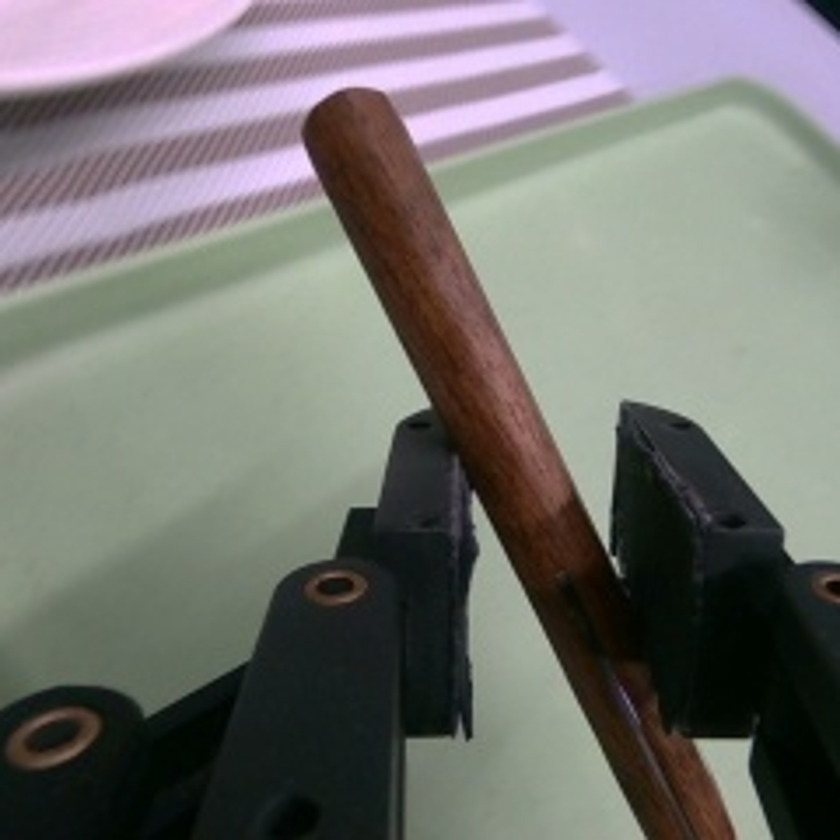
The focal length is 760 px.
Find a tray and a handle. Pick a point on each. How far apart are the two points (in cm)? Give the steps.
Tray: at (117, 442), depth ≈ 13.7 cm
Handle: at (365, 159), depth ≈ 8.1 cm
Difference across the image ≈ 6.2 cm
Depth difference = 13.7 − 8.1 = 5.6 cm
Total distance = √(difference across the image² + depth difference²) = √(6.2² + 5.6²) = 8.4 cm
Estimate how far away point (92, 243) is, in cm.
15.9
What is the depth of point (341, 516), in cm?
14.9
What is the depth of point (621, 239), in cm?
24.5
